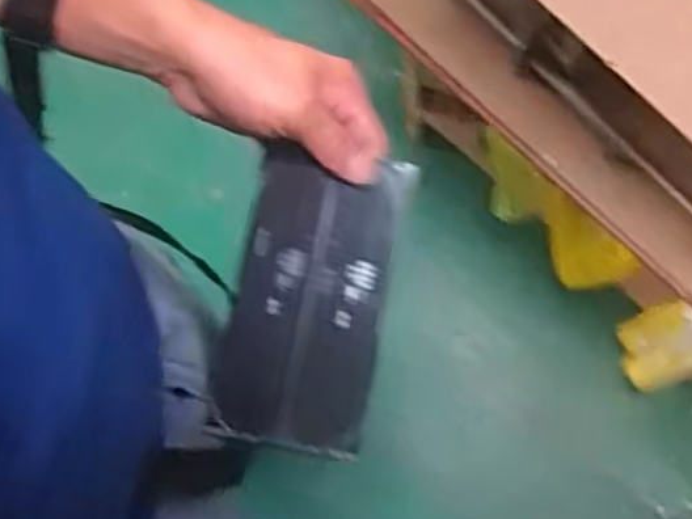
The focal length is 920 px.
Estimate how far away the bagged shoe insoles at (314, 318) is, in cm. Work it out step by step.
Opposite edges: (386, 161), (322, 455)
Real size ≈ 16.5 cm
Size in pixels = √((386 - 322)² + (455 - 161)²) = 301 px
Depth = focal length × real size / size in pixels = 920 × 16.5 / 301 = 50.4 cm
